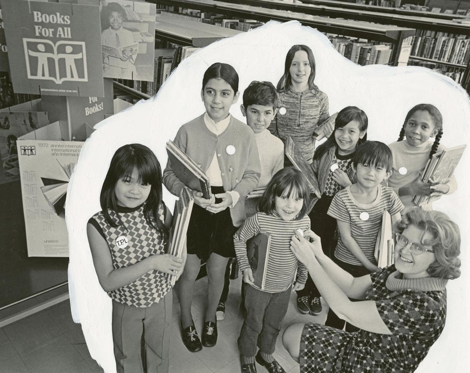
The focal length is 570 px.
Measure the child holding books at 226,187 to the dark shoe at 191,338, straight line. Answer in meters. -> 0.78 m
Distance of point 364,139 relative to the eyeglasses at 412,245 in meters? -> 0.48 m
What depth does the camera see the child holding books at 226,187 at in meters? -> 2.20 m
The dark shoe at 191,338 — depth in meters? -> 2.54 m
Length of the straight line joining point 364,180 and point 450,253 in meters? -> 0.42 m
At what distance from the camera does the eyeglasses at 412,245 appear in meters? -> 2.03 m
Give me the depth of point 364,139. Answer in meters. -> 2.26 m
